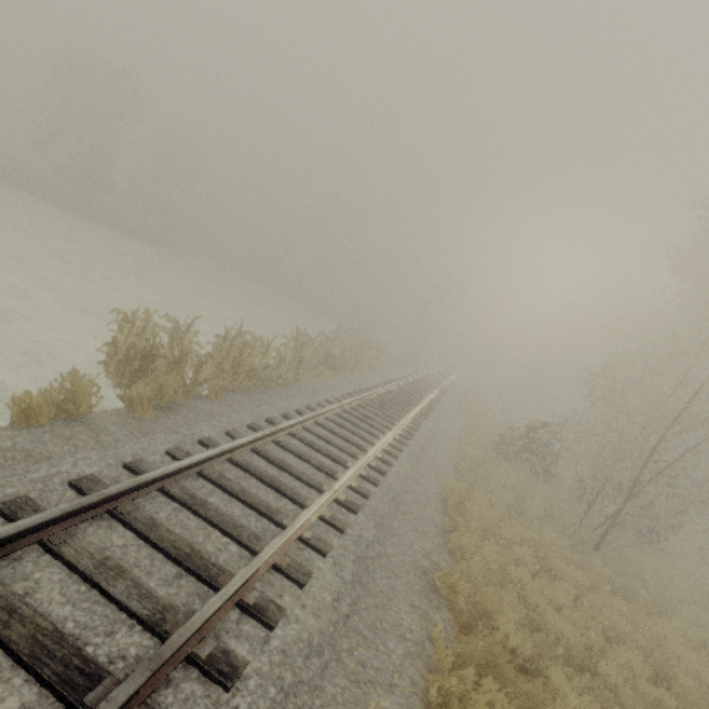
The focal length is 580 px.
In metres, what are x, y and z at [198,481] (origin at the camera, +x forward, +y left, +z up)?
(7.26, 2.04, -1.64)

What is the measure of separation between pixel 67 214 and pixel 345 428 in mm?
33375

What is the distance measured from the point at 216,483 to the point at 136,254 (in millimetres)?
32854

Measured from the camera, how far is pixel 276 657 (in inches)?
192

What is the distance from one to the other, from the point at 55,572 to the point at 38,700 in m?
1.23

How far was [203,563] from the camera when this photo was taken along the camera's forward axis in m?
5.48

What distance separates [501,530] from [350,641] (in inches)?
337

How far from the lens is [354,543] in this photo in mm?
8062

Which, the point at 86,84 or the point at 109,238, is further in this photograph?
the point at 86,84

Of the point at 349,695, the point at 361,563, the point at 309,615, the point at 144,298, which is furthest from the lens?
the point at 144,298

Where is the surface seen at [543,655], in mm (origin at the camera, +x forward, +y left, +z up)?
(8493, -2502, -4137)

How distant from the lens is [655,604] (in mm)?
13944

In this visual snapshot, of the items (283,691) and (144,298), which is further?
(144,298)

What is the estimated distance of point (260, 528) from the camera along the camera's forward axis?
6.95 meters

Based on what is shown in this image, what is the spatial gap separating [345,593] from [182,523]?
2.06 m

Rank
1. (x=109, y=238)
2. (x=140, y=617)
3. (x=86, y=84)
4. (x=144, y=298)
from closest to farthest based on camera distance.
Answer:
1. (x=140, y=617)
2. (x=144, y=298)
3. (x=109, y=238)
4. (x=86, y=84)

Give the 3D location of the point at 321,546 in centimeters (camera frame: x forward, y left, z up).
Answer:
(723, 45, -239)

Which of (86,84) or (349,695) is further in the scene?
(86,84)

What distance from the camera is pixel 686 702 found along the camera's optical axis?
9.46m

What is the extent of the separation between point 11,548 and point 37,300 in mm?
12686
